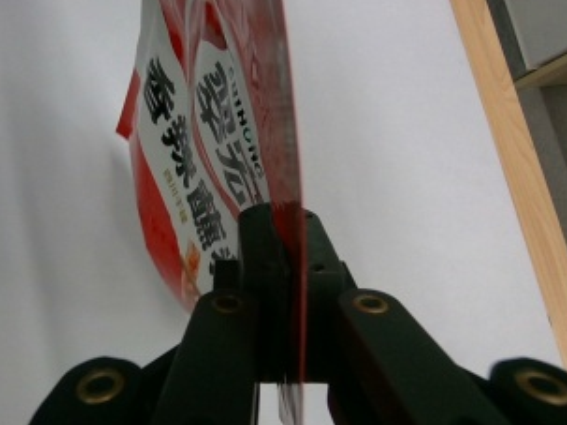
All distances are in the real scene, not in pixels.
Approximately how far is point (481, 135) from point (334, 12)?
19.1 cm

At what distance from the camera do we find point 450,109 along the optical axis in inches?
16.44

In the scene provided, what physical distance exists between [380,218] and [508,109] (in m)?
0.24

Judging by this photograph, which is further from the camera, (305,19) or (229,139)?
(305,19)

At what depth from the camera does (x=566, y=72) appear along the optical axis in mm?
1423

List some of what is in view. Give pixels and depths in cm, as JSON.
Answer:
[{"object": "red packet", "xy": [218, 146], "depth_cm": 13.4}]

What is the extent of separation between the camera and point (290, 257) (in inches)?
3.30

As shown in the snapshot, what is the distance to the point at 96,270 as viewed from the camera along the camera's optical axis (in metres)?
0.25

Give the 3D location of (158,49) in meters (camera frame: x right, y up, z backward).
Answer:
(-0.053, 0.068, -0.165)

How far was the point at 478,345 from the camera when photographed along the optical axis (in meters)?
0.37

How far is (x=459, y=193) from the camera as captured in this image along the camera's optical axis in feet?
1.31

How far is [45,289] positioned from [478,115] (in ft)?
1.38

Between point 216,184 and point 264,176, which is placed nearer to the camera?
point 264,176

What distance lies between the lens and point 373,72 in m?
0.39

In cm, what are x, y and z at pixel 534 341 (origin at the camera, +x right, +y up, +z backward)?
(22.9, -11.9, -40.0)

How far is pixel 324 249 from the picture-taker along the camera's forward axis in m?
0.09

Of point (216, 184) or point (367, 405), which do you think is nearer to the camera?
point (367, 405)

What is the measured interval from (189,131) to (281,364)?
106mm
